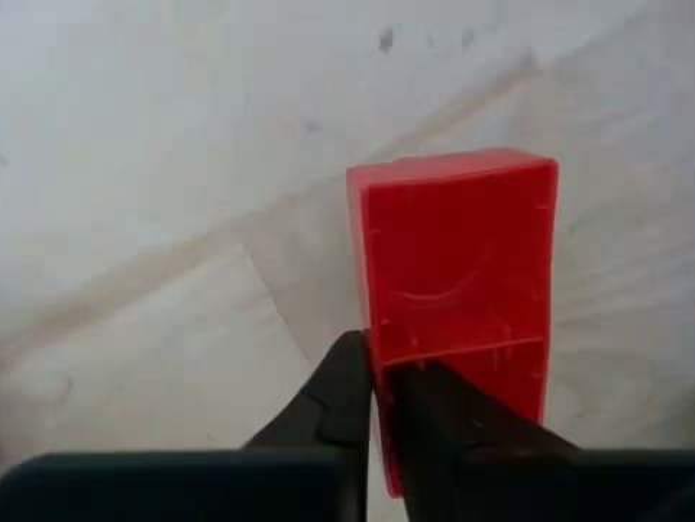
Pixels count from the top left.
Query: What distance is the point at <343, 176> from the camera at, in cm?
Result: The depth is 12.8 cm.
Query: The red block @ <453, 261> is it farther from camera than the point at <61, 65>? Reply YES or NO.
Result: NO
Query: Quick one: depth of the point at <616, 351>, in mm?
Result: About 128 mm from the camera.
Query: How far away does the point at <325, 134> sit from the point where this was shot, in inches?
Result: 5.0 in, roughly.
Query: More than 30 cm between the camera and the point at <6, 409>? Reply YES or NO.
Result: NO
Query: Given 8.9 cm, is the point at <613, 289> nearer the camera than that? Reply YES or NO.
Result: NO
